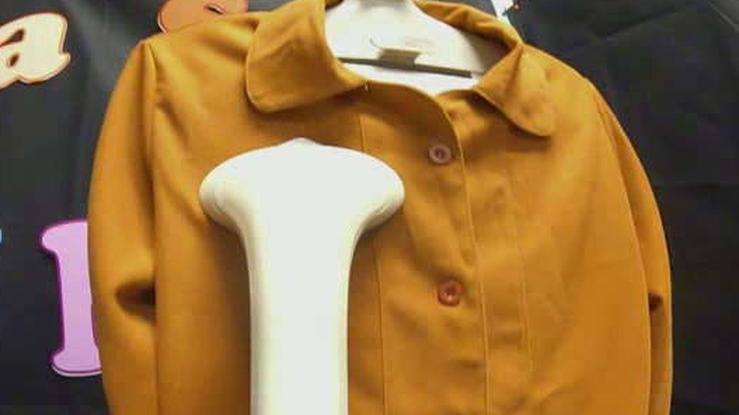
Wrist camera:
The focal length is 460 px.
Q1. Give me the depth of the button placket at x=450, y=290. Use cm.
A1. 28 cm.

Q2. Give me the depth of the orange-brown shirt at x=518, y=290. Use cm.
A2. 29 cm.

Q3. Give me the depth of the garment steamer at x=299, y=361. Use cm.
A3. 12 cm.

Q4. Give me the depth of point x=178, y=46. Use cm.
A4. 31 cm.

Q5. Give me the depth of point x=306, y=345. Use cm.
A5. 13 cm.

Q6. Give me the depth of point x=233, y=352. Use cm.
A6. 24 cm.

